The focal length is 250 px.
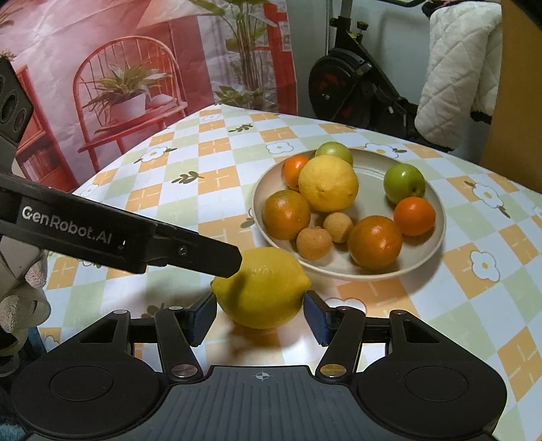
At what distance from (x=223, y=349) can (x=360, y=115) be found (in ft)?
4.03

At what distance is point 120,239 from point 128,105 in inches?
37.76

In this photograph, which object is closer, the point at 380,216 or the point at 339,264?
the point at 380,216

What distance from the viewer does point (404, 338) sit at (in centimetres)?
6.4

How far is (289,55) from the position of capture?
2.964ft

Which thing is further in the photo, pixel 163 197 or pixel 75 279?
pixel 163 197

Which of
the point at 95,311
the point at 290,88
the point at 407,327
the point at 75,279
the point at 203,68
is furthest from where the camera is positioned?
the point at 290,88

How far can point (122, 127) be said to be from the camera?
808 millimetres

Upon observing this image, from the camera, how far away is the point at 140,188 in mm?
353

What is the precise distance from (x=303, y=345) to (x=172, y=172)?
1.046 feet

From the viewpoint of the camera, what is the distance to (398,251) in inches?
6.84

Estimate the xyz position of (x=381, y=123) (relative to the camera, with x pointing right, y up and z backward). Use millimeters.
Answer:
(572, 538, -1011)

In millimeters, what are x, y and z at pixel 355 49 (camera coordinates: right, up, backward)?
(435, 861, -862)

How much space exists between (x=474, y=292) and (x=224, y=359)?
0.735ft

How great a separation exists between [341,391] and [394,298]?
16.3 cm

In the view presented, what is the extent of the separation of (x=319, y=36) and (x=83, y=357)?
5.663 ft

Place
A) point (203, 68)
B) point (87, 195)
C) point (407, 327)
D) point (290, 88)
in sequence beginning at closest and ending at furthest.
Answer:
point (407, 327)
point (87, 195)
point (203, 68)
point (290, 88)

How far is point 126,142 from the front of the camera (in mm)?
854

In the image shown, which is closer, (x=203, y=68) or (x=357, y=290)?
(x=357, y=290)

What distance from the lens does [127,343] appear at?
6.4 centimetres

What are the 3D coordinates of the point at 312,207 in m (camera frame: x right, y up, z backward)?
(0.048, 0.027, -0.226)

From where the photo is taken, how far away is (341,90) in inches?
41.55

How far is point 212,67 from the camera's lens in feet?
2.69
